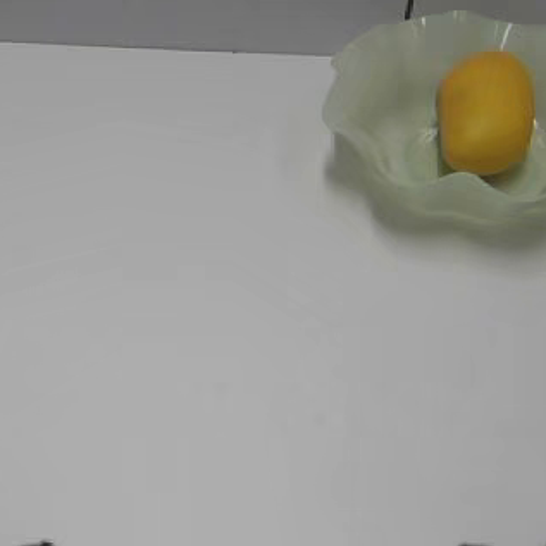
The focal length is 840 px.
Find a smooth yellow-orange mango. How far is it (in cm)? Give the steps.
Location: (486, 95)
Edges: (438, 113), (533, 113)
Apparent size = 533 - 438 = 95 px
Actual size: about 6.0 cm
Distance from the camera = focal length * actual size / apparent size = 840 * 6.0 / 95 = 53.1 cm
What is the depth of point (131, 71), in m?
0.67
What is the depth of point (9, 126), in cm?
62.0
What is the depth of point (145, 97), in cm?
64.6
